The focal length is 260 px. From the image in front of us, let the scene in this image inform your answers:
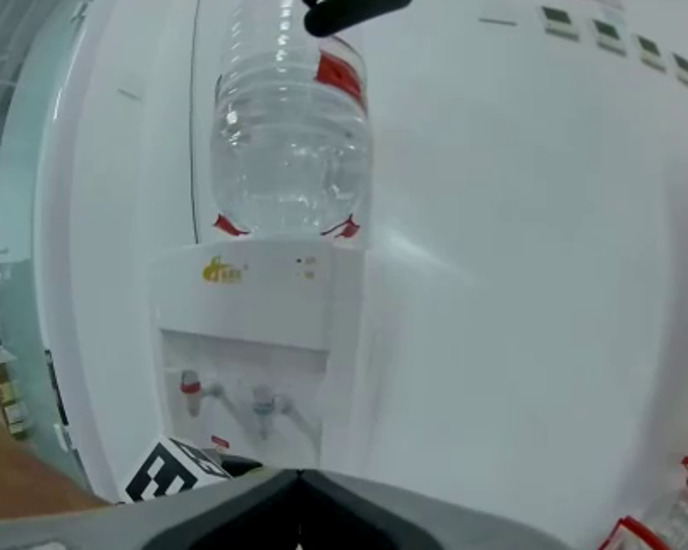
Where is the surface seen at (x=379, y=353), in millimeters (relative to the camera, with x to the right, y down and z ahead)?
(76, 160, 526)

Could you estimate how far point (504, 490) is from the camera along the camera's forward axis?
43.9cm

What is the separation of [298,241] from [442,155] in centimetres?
41.1

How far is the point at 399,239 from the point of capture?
52.7 centimetres

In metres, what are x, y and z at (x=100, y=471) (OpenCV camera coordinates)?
(-0.961, 0.735, 0.554)

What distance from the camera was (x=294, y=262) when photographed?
0.25m

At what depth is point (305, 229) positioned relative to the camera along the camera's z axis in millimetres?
387

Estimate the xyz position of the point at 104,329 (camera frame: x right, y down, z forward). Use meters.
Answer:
(-0.714, 0.125, 0.571)

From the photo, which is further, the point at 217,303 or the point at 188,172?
the point at 188,172

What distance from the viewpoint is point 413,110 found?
1.728 ft

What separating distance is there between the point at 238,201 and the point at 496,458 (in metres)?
0.71

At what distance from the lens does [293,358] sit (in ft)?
0.94

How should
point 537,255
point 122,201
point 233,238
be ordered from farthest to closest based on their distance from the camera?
point 122,201 > point 537,255 > point 233,238

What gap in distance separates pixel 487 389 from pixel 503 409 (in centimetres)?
6.1

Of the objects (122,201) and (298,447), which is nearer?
(298,447)

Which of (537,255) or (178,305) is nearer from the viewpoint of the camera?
(178,305)

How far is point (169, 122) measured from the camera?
0.66m

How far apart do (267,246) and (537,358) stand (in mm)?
541

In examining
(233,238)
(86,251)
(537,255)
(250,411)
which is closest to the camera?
(250,411)

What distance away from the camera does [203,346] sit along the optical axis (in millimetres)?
316

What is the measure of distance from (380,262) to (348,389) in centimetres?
32.8

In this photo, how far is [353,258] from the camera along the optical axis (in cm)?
24.3

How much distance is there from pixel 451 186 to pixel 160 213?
74.6 cm
